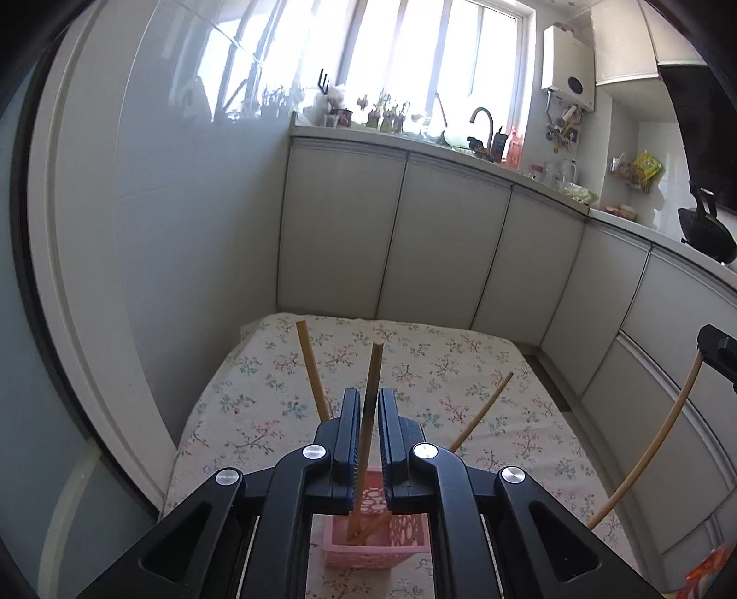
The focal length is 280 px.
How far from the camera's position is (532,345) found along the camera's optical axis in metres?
1.21

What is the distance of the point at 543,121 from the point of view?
1111mm

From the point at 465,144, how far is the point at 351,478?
1.47 metres

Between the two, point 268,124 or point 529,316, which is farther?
point 529,316

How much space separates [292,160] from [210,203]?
503mm

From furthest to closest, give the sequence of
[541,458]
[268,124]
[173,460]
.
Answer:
[268,124]
[541,458]
[173,460]

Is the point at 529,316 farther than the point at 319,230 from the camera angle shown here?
Yes

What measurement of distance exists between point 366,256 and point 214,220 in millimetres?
600

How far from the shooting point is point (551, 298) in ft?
3.55

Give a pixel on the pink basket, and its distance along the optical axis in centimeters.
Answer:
[376, 551], 15.0 centimeters

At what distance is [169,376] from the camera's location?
41.5 cm

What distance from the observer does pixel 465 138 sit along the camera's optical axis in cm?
111.3

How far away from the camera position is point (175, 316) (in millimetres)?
420

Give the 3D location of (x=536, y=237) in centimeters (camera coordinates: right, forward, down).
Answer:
(66.1, 95.5, -34.2)

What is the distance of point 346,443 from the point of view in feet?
0.28

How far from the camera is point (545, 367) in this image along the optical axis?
1163mm

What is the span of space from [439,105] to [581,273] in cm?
117.1

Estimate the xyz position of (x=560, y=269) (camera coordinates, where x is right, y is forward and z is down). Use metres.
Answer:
(0.822, 1.013, -0.236)

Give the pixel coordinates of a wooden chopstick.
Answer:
(369,417)
